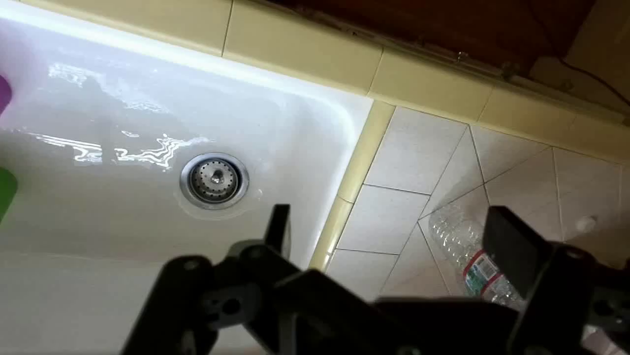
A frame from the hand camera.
Operator: Give me the depth of point (520, 270).
1. 132 mm 2. 229 mm
Robot: 1. 132 mm
Operator: Which lies at the greater depth: point (551, 186) or point (283, 85)?
1. point (283, 85) 2. point (551, 186)
Robot: 2. point (551, 186)
Operator: How much deeper does point (254, 142) sit in the image than point (318, 21)?
1. 223 mm 2. 352 mm
Robot: 1. 223 mm
Operator: What is the distance between the camera and point (115, 323)?
1. 698 mm 2. 429 mm
Robot: 1. 698 mm
Operator: Does point (544, 129) sit beyond the 200 mm mark from the camera?
1. Yes 2. No
Robot: 1. Yes
Operator: What's the distance between point (544, 129) and point (520, 270)?
1. 435 mm 2. 631 mm
Robot: 1. 435 mm
Operator: How far is point (551, 186) to point (115, 323)?
1. 277 mm 2. 474 mm 3. 814 mm 4. 1395 mm
Robot: 3. 814 mm
